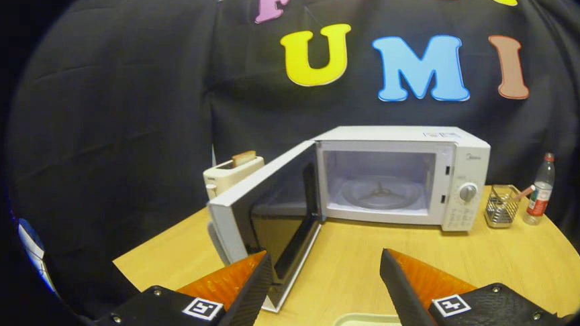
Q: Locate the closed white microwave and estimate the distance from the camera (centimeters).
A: Closed white microwave not visible
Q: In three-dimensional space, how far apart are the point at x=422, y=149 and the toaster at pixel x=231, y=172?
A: 50.3 centimeters
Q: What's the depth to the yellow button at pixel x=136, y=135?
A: Yellow button not visible
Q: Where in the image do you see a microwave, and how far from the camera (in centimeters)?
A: x=404, y=176, 64.1 centimeters
